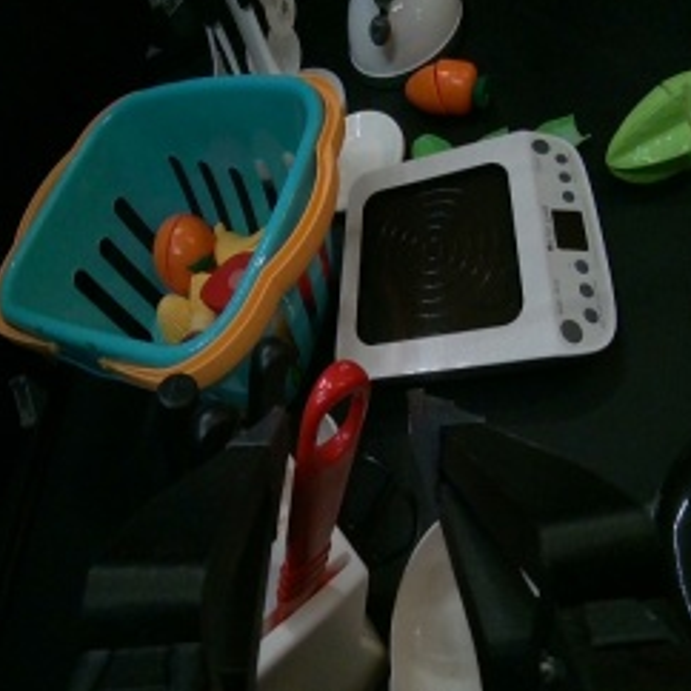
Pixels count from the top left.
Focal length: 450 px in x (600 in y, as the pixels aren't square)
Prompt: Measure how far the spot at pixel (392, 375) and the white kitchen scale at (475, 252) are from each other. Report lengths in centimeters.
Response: 8.9 centimeters

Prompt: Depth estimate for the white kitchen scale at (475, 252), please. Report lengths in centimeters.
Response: 31.7 centimeters

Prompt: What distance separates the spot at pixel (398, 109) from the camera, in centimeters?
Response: 46.7 centimeters

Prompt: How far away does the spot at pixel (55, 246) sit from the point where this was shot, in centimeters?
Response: 36.3 centimeters

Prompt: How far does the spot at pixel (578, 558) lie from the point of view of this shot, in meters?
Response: 0.072 meters

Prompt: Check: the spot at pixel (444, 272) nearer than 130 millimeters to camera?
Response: no

